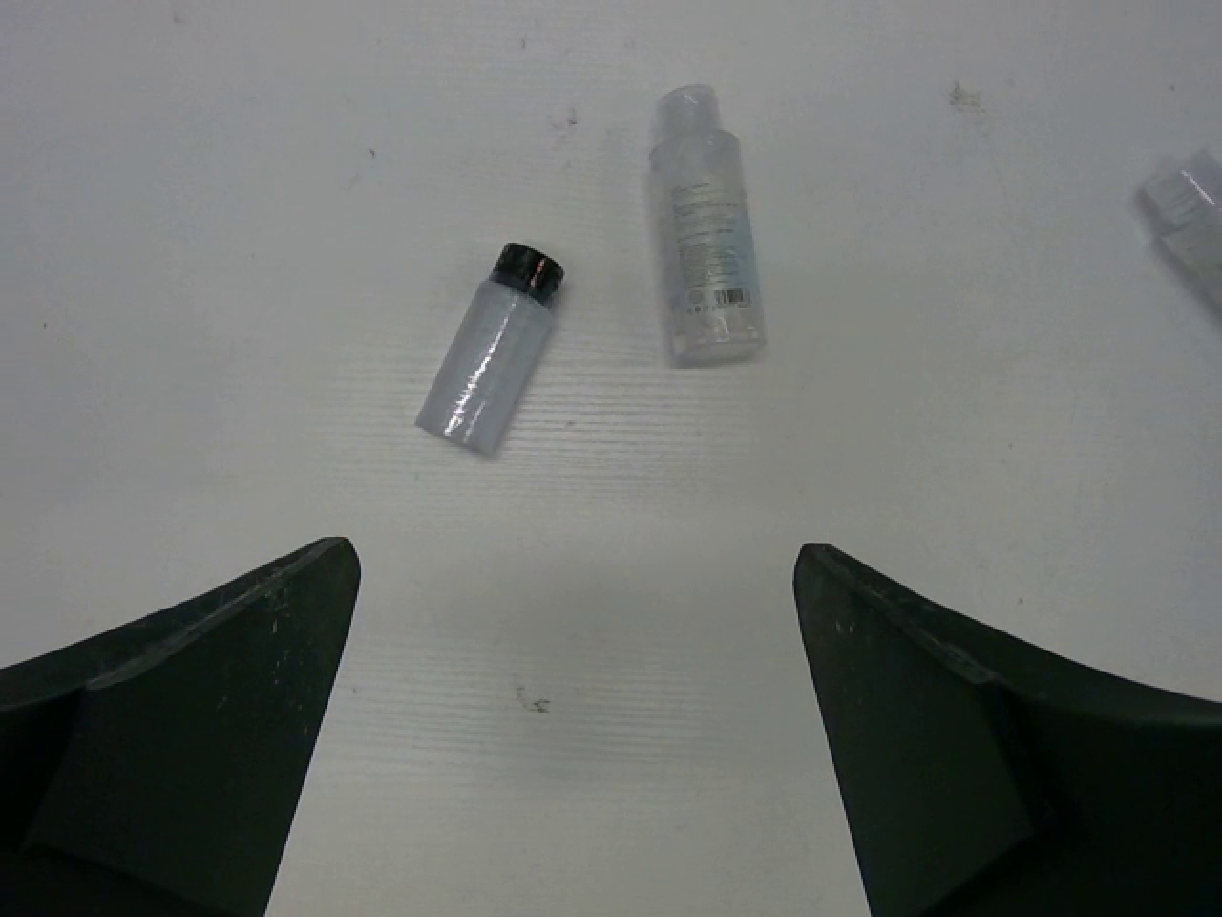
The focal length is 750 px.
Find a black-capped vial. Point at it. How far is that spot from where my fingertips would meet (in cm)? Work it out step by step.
Where the fingertips would meet: pixel (576, 556), depth ≈ 14.9 cm
Black-capped vial: pixel (487, 350), depth ≈ 31.6 cm
Ahead = object depth - fingertip depth = 31.6 - 14.9 = 16.7 cm
Right of the fingertips ≈ -4.3 cm
Down from the fingertips ≈ -6.8 cm
Straight-line distance = √(ahead² + right² + down²) = √(16.7² + (-4.3)² + (-6.8)²) = 18.5 cm
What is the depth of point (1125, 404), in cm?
35.8
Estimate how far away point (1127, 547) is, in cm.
35.5
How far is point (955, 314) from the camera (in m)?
0.36
